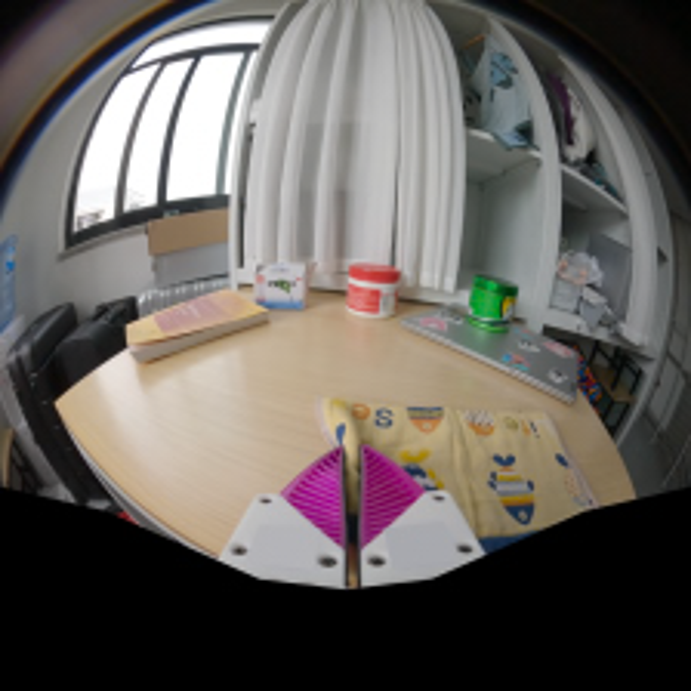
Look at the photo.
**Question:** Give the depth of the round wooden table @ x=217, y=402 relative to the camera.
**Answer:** Approximately 24.9 cm.

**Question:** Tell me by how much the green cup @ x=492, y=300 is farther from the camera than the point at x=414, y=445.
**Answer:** Approximately 21.3 cm.

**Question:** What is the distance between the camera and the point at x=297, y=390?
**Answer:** Approximately 28.0 cm.

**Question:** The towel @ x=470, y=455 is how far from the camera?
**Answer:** Approximately 18.6 cm.

